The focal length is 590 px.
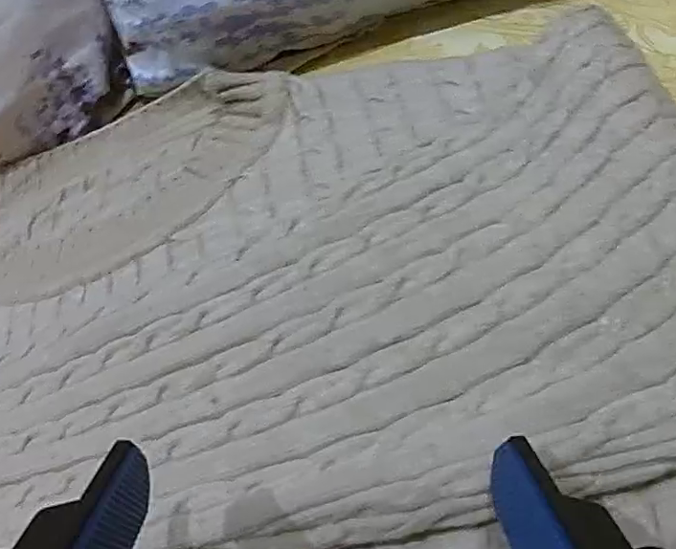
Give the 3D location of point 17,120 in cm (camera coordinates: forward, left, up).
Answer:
(27.1, 16.8, 8.3)

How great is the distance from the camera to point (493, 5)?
25.1 cm

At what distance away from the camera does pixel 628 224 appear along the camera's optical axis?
0.14 metres

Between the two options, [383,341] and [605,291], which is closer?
[605,291]

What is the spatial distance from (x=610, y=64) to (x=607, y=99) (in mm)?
15

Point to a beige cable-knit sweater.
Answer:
[326,300]

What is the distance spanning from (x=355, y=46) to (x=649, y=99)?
14.7cm

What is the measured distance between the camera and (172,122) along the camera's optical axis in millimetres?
263

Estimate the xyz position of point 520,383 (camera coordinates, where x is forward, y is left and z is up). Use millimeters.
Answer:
(142, -46, -27)

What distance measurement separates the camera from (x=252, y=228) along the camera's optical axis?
0.696 ft

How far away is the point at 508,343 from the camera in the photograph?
5.92 inches

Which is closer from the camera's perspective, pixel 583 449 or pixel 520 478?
pixel 520 478

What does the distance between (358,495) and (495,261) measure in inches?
3.01

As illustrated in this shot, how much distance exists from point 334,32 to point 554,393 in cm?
19.2

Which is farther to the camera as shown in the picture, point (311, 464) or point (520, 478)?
point (311, 464)

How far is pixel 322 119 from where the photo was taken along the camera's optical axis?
23.0 cm

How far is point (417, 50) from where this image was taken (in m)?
0.25

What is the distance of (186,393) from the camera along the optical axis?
7.17 inches
